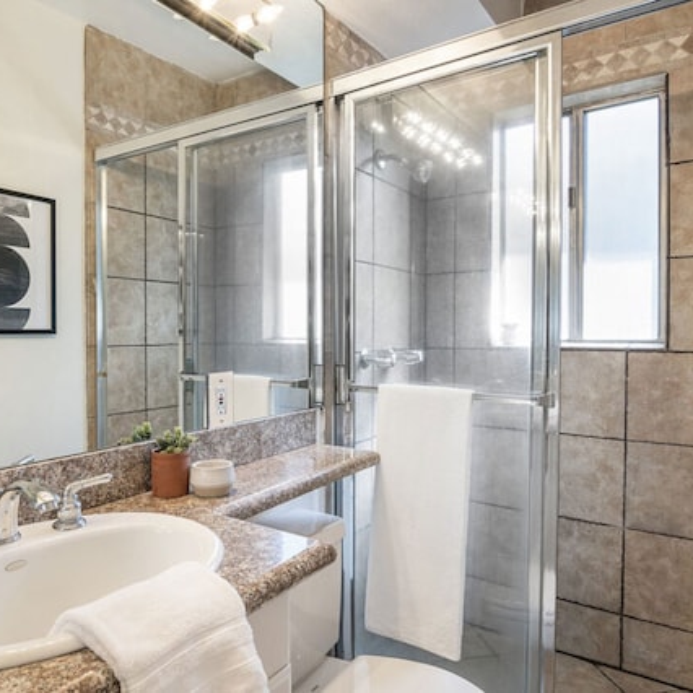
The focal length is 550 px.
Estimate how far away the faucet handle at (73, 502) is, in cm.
98.2
